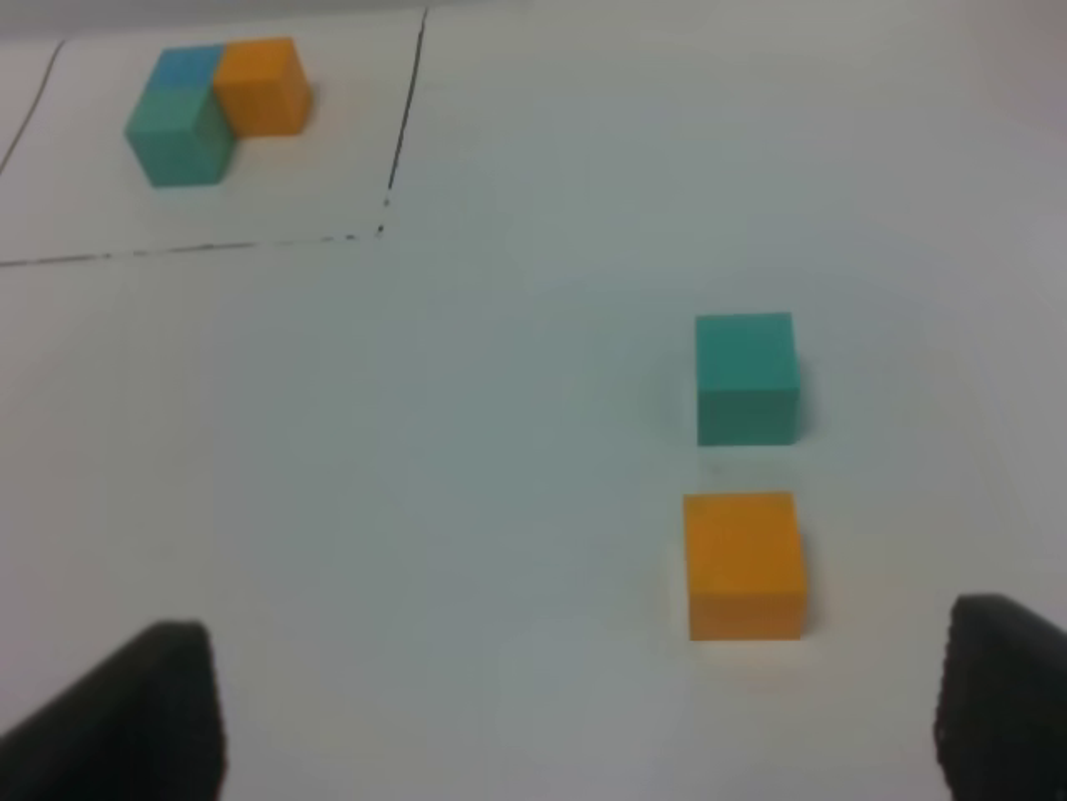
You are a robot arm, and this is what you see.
Which of the sky blue block @ (184, 67) and the orange cube @ (742, 538) is the camera farther from?
Answer:
the sky blue block
From where this photo was taken, how far away is the teal cube @ (746, 351)?
Answer:
40.1 centimeters
Quick one: is the teal cube @ (746, 351) under 9 centimeters wide?
Answer:
yes
check: width of the orange cube @ (742, 538) < 9.4 centimeters?
Answer:
yes
